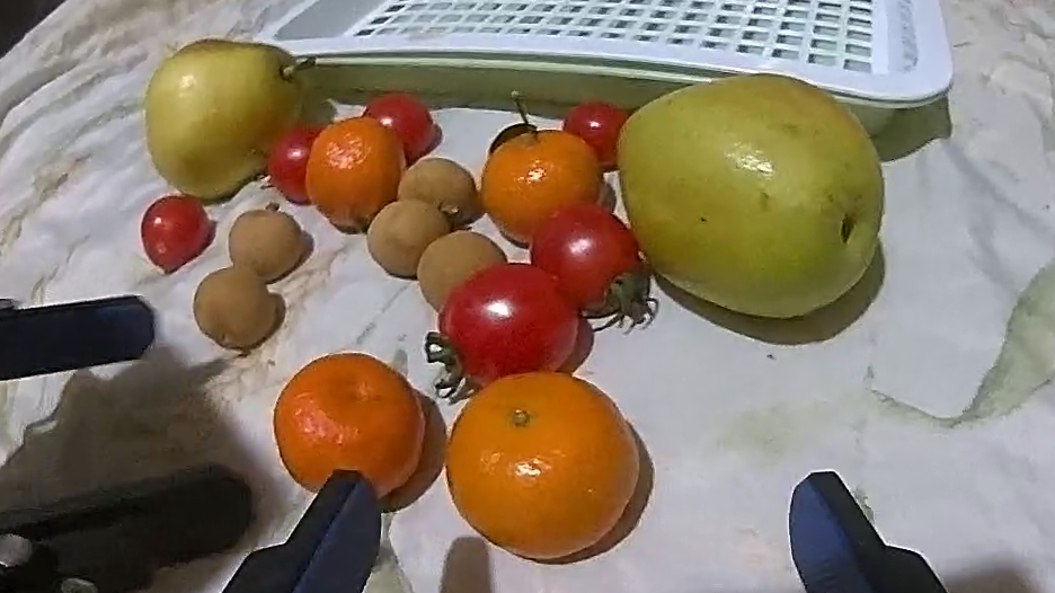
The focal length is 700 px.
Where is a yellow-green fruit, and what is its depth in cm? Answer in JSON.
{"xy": [748, 178], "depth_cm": 15.2}
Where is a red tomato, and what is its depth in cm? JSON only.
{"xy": [504, 321], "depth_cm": 17.1}
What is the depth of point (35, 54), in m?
0.39
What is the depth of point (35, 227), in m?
0.28
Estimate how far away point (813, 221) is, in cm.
14.8
